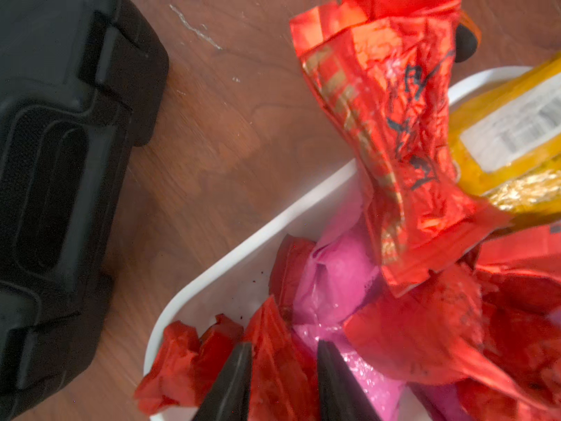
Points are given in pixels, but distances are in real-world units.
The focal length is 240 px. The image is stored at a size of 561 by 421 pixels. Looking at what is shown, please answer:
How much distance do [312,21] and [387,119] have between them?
1.60 inches

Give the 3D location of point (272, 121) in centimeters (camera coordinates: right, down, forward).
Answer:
(-0.6, -6.3, 18.0)

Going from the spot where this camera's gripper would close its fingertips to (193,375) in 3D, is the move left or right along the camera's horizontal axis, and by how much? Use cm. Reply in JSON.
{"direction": "left", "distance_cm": 3.8}

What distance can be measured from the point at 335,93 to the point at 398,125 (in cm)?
2.7

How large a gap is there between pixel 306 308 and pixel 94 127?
5.94 inches

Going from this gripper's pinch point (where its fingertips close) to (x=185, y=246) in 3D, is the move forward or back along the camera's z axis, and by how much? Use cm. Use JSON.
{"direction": "forward", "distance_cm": 8.8}

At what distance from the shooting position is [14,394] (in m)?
0.126

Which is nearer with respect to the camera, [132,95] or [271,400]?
[271,400]

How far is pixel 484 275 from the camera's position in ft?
0.314

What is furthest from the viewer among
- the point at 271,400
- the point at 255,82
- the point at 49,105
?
the point at 255,82

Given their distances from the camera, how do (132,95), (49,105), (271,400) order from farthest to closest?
1. (132,95)
2. (49,105)
3. (271,400)

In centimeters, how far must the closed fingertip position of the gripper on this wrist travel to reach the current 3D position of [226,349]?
3.4

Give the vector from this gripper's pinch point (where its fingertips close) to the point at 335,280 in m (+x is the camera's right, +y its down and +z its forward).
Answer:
(0.020, -0.026, 0.001)

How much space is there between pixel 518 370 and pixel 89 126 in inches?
9.12

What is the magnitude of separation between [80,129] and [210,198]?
8.9 cm

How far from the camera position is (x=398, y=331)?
0.294 ft

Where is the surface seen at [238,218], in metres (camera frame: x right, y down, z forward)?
(-0.031, 0.006, 0.179)

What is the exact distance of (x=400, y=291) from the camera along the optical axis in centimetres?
8.6

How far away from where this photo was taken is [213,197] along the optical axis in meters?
0.181

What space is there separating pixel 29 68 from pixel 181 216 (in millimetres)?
107

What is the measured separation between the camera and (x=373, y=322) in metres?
0.096

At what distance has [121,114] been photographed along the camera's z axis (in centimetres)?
14.3

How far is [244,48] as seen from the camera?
7.26 inches

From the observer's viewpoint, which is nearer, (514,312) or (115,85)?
(514,312)

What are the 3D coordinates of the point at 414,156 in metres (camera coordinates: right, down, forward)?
(0.053, -0.020, 0.092)

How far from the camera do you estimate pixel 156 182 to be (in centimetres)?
18.6

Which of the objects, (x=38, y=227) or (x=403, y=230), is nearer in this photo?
(x=403, y=230)
